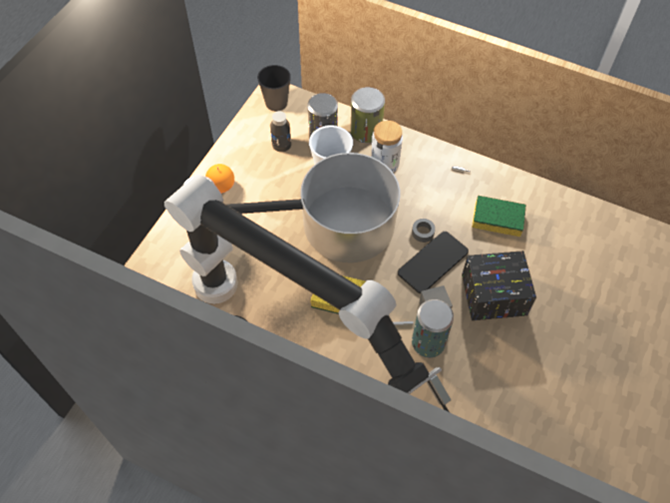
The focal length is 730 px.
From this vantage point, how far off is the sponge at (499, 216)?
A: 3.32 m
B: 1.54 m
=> B
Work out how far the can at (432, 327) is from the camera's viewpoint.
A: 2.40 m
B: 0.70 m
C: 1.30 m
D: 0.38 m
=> C
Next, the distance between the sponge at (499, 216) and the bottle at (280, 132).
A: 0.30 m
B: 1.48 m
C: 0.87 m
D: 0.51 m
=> D
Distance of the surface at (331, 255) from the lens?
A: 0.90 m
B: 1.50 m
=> B
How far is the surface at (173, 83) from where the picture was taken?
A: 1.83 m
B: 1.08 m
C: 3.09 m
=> A
